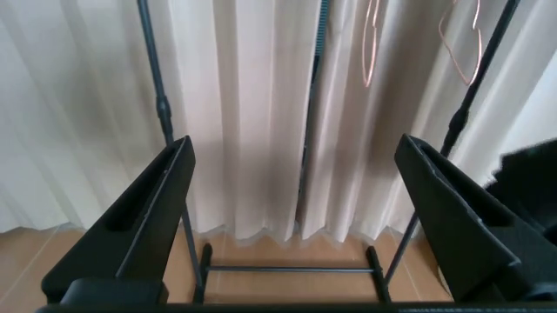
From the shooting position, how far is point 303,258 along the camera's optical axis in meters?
1.296

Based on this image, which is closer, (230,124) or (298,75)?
(298,75)

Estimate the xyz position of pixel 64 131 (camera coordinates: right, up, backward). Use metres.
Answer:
(-0.761, 0.088, -1.018)

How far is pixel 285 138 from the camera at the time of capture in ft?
3.421

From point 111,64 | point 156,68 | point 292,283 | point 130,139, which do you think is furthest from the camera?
point 292,283

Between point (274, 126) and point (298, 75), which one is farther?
point (274, 126)

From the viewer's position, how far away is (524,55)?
88.1cm

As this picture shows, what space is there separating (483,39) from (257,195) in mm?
956

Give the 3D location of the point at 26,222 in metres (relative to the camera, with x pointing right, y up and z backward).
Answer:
(-1.148, -0.306, -1.298)

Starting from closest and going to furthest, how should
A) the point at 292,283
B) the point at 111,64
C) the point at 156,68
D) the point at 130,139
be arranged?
the point at 156,68 < the point at 111,64 < the point at 130,139 < the point at 292,283

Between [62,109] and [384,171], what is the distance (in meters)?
1.202

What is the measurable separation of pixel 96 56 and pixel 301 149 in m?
0.712

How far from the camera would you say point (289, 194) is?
1.167 m

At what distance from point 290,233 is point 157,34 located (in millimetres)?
957

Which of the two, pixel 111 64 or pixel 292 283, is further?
pixel 292 283

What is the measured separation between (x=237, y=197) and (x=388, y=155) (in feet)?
2.048

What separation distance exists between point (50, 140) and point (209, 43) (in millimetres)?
716

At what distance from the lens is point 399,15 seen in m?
0.798

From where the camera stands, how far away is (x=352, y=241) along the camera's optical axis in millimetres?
1380

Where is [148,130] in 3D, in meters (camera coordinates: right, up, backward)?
(-0.470, 0.094, -1.048)

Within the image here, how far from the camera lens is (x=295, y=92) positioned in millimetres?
923

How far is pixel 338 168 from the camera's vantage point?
1151mm

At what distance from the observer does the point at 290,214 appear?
4.031ft
